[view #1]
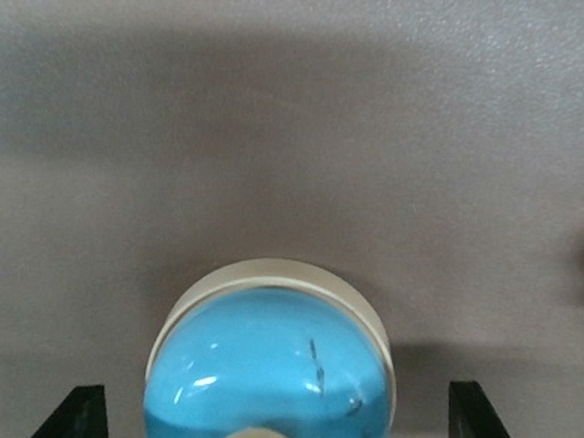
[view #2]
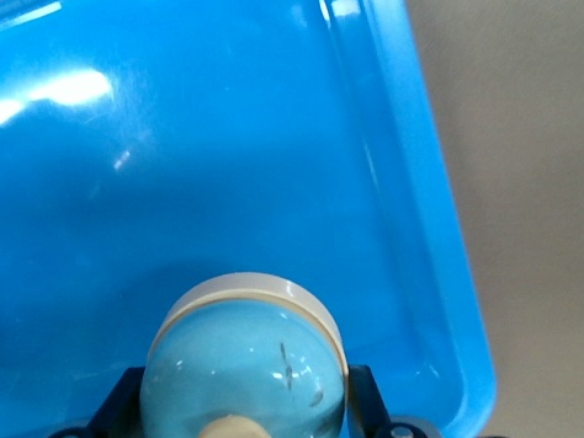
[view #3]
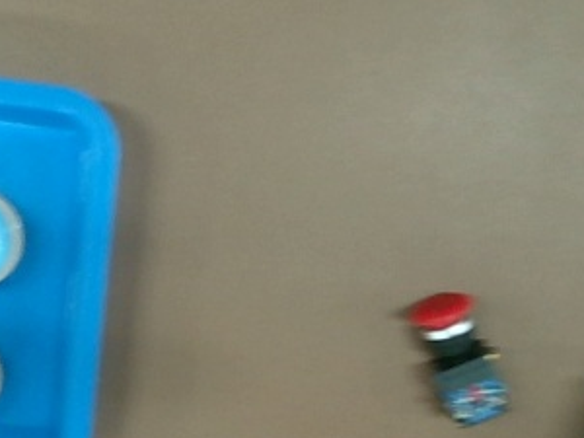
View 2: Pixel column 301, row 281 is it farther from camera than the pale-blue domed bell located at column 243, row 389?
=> Yep
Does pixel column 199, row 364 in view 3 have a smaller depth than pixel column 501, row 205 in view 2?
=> Nope
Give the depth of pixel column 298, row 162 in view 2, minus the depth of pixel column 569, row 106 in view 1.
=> 2.9 inches
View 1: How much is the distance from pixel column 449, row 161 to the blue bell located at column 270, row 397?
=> About 2.7 inches
